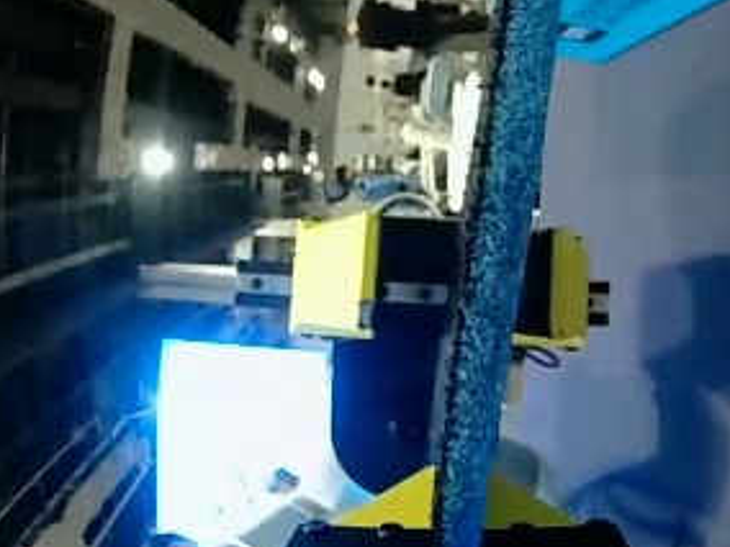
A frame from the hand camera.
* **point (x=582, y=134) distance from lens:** 0.65 m
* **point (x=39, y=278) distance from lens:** 5.06 m
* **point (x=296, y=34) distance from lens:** 7.48 m
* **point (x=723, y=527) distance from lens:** 0.29 m
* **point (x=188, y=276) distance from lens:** 6.53 m
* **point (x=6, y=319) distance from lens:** 4.66 m
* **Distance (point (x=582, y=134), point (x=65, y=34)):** 6.05 m
